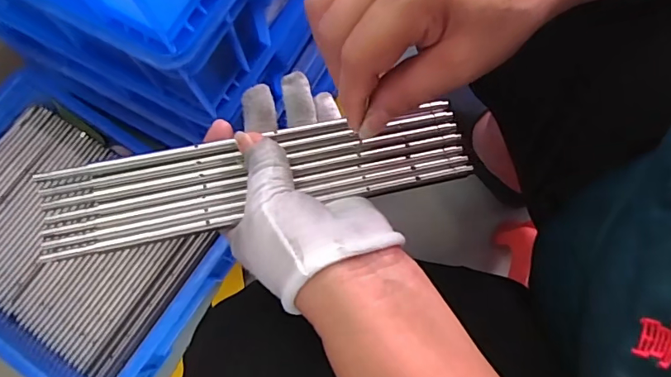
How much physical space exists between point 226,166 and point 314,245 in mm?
90

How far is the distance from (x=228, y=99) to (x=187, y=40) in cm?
10.1

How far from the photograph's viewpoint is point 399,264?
0.788 ft

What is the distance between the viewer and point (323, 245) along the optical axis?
223 millimetres

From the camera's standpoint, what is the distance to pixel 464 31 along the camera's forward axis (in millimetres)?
213

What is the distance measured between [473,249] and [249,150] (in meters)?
0.497

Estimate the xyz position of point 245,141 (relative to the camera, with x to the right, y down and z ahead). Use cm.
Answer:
(-5.2, -2.7, 27.2)

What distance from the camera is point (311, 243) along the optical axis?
0.223 meters

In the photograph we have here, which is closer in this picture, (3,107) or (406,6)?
(406,6)

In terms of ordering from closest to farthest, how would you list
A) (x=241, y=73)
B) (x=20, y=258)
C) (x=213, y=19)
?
(x=213, y=19) → (x=241, y=73) → (x=20, y=258)

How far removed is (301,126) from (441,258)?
0.447 meters

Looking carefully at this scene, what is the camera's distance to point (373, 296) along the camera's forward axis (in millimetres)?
224

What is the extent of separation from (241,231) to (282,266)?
1.65 inches

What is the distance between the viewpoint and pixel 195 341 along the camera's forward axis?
666 millimetres

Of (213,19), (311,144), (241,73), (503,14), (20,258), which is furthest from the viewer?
(20,258)

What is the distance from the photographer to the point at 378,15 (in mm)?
211

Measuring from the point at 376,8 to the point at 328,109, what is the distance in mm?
101

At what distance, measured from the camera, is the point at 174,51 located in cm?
31.4

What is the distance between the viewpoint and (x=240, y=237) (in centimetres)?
25.7

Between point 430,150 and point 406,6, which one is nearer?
point 406,6

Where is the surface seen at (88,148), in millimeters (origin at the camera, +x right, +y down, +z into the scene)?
(-357, -58, 672)

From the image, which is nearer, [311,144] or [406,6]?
[406,6]

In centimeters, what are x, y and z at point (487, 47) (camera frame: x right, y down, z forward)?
(7.2, -6.6, 22.0)
